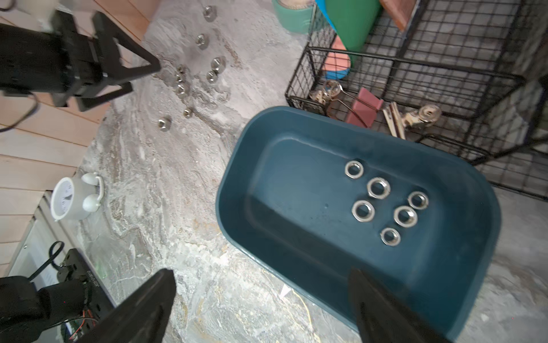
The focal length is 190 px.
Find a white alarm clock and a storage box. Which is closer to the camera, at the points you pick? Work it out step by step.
White alarm clock: at (74, 199), depth ≈ 40.1 cm
Storage box: at (237, 178), depth ≈ 26.2 cm
Comparison: 26.2 < 40.1
Answer: storage box
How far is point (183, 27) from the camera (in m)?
0.43
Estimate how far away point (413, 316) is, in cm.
6.2
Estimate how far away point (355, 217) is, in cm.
23.8
